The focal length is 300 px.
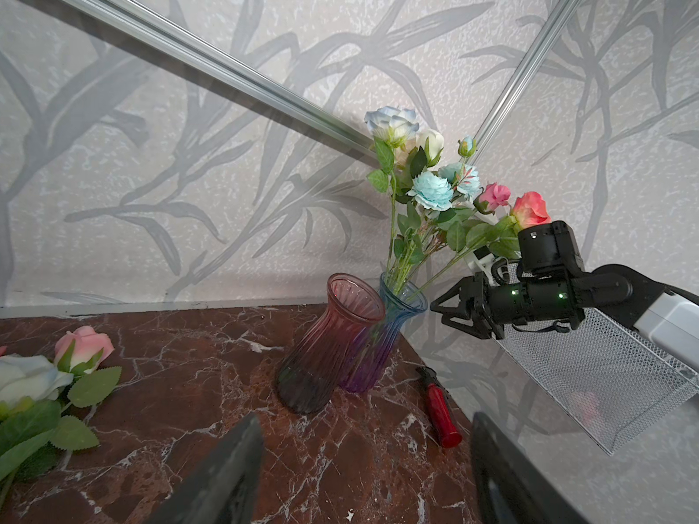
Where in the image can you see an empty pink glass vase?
[328, 349]

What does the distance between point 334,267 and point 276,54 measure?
46.7 centimetres

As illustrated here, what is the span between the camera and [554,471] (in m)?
0.631

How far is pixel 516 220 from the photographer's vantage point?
46.1cm

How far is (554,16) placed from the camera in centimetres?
65.9

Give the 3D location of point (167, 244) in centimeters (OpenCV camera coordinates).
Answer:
(-30.3, -2.7, 51.5)

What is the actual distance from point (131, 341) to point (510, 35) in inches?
36.12

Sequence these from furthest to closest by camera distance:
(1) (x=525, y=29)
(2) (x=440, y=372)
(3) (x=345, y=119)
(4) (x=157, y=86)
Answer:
(2) (x=440, y=372) > (1) (x=525, y=29) > (3) (x=345, y=119) > (4) (x=157, y=86)

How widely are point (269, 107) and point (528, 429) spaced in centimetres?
83.2

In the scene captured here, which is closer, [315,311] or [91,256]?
[91,256]

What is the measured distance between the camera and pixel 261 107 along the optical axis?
0.466 m

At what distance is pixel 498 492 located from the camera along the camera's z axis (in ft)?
0.239

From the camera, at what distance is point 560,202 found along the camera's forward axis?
2.148 feet

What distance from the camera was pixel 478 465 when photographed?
83mm

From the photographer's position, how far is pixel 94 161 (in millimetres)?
400

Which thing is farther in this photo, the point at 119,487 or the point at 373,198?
the point at 373,198

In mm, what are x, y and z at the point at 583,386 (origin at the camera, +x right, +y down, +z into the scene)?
(466, 232, 562)

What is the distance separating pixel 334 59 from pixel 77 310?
1.763ft
